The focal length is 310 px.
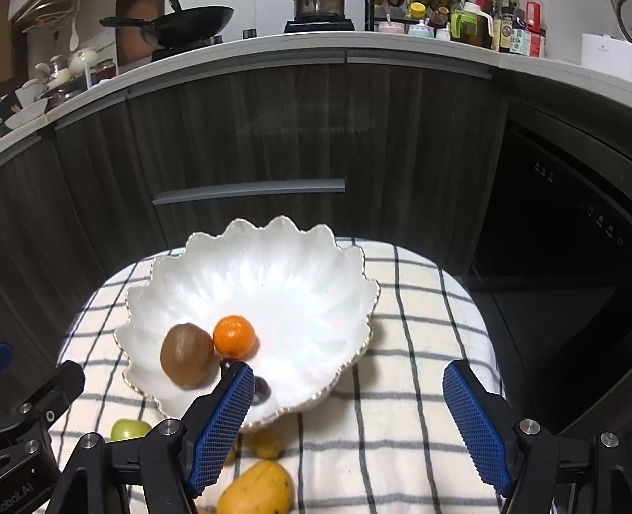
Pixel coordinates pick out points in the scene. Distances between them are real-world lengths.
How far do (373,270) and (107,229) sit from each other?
3.225 feet

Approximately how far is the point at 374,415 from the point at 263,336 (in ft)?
0.505

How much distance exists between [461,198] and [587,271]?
0.467 meters

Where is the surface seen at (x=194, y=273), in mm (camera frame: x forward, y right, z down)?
(394, -165, 19)

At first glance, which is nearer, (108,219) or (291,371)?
(291,371)

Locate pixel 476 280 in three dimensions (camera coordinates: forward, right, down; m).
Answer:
(0.856, 0.494, 0.068)

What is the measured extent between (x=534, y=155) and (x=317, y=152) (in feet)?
1.707

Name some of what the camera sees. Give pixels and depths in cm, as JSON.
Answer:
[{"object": "mango", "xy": [254, 499], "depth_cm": 17.4}, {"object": "apple", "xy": [129, 429], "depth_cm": 20.9}]

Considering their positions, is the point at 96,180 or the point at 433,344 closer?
the point at 433,344

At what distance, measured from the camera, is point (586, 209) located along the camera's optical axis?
0.359 metres

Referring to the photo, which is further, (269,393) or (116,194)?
(116,194)

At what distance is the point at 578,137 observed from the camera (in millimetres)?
354

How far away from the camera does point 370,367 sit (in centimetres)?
30.2

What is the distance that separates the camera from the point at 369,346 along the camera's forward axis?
0.324 meters

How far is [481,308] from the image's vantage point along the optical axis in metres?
0.806

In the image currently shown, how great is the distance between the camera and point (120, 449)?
6.2 cm

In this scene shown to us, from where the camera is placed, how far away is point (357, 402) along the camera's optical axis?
27.2 centimetres

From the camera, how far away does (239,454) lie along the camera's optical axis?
233 millimetres
